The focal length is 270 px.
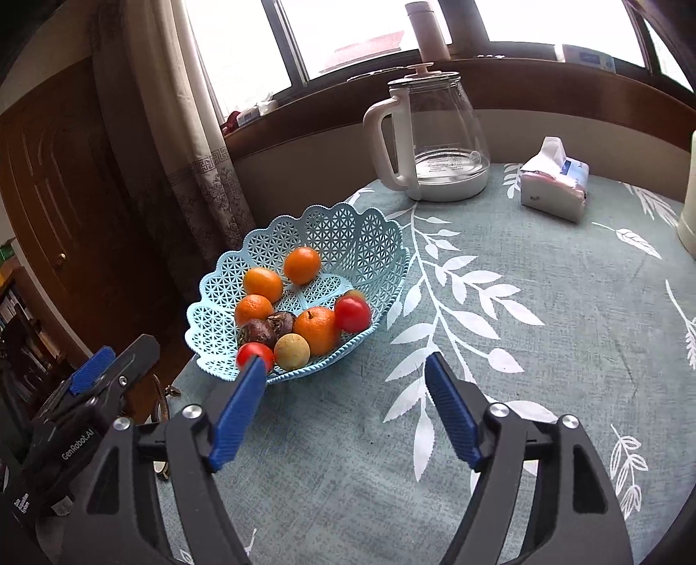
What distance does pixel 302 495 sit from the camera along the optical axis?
0.133 meters

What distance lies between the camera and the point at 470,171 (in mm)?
326

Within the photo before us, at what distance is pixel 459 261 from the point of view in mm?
254

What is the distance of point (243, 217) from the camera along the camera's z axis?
895 millimetres

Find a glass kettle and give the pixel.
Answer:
[436, 138]

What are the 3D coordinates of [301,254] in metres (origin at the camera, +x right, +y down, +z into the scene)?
(-0.047, -0.035, 0.279)

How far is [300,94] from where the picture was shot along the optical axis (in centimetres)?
68.4

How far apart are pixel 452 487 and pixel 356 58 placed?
90.2 centimetres

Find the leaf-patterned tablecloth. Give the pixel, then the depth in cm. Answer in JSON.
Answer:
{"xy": [544, 347], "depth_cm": 15.9}

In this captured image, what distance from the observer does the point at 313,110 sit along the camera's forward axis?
0.601 metres

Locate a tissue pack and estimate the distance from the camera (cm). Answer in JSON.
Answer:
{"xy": [554, 185], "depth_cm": 24.0}

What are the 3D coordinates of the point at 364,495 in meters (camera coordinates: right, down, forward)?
(0.011, 0.127, 0.127)

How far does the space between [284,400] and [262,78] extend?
1.021 m

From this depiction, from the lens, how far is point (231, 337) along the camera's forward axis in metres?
0.247

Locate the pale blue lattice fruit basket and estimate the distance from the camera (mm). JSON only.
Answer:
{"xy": [348, 230], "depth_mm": 290}

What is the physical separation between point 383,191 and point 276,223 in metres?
0.204

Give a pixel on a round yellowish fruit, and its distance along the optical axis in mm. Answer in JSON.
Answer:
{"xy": [292, 350], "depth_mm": 183}

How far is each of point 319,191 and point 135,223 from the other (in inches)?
48.27

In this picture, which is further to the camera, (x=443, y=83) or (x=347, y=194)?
(x=347, y=194)

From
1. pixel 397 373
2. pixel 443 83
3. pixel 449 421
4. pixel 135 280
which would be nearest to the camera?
pixel 449 421

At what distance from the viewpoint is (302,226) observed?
31.0 centimetres

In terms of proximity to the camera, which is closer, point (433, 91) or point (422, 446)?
point (422, 446)
